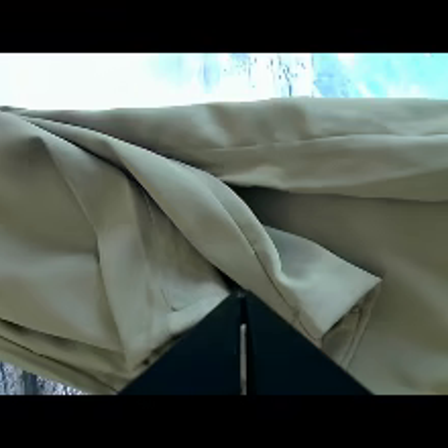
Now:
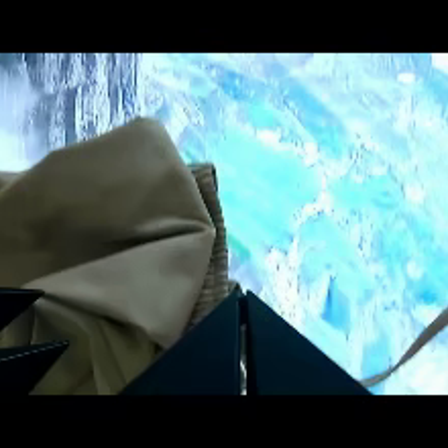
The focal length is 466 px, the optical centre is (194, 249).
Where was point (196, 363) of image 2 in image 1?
on the gripper
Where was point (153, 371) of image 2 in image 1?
on the gripper
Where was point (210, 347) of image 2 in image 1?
on the gripper
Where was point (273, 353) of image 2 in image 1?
on the gripper
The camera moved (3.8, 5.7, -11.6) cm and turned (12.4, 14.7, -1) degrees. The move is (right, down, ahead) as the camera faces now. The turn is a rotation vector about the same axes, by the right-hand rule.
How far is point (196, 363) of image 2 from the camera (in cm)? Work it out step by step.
Match in image 1: it moves with the camera, so can't triangulate
Depth ≈ 11.0 cm
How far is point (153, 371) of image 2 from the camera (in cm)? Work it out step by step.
Match in image 1: it moves with the camera, so can't triangulate
Depth ≈ 10.7 cm
